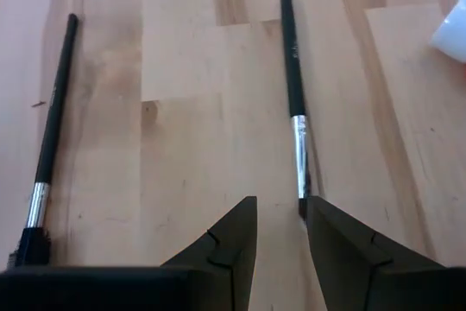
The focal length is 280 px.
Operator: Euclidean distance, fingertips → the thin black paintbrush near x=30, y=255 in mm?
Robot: 112 millimeters
